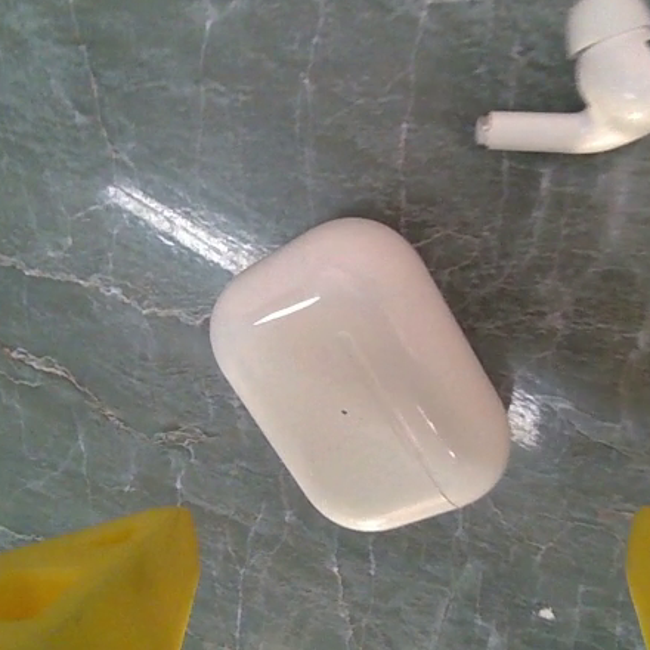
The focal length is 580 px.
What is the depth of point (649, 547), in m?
0.085
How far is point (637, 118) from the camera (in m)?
0.088
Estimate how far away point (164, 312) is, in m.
0.126
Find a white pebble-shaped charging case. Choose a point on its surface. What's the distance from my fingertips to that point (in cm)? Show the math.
Where the fingertips would meet: at (411, 534), depth ≈ 9.3 cm
White pebble-shaped charging case: at (341, 347), depth ≈ 10.1 cm
Forward = object depth - fingertip depth = 10.1 - 9.3 = 0.8 cm
Right of the fingertips ≈ -1.2 cm
Down from the fingertips ≈ -3.0 cm
Distance = √(forward² + right² + down²) = √(0.8² + (-1.2)² + (-3.0)²) = 3.3 cm
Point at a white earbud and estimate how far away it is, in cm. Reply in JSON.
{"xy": [637, 81], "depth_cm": 8.5}
